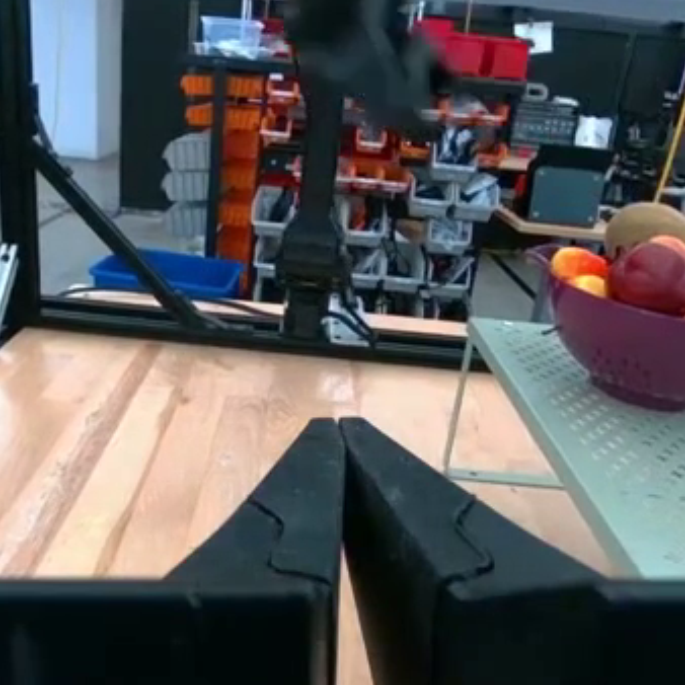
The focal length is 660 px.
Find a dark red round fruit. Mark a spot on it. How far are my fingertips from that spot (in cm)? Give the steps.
Where the fingertips would meet: at (336, 443), depth ~ 10.9 cm
Dark red round fruit: at (653, 274), depth ~ 36.3 cm
Forward = object depth - fingertip depth = 36.3 - 10.9 = 25.4 cm
Right of the fingertips ~ 20.2 cm
Down from the fingertips ~ -5.0 cm
Straight-line distance = sqrt(forward**2 + right**2 + down**2) = sqrt(25.4**2 + 20.2**2 + (-5.0)**2) = 32.8 cm
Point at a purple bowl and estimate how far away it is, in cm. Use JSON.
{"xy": [665, 361], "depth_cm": 36.9}
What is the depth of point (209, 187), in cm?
306.5
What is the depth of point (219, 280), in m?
2.682
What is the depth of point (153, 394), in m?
0.712
